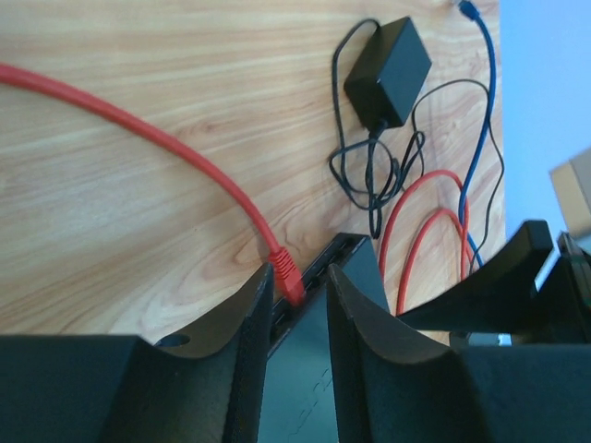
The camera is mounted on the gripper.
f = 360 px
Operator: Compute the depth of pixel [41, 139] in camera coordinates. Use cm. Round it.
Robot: 12
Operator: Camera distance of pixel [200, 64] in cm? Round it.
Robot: 17
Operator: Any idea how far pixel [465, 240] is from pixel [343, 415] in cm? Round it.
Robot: 43
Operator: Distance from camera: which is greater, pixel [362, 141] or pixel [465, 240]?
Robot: pixel [465, 240]
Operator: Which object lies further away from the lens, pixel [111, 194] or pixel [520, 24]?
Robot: pixel [520, 24]
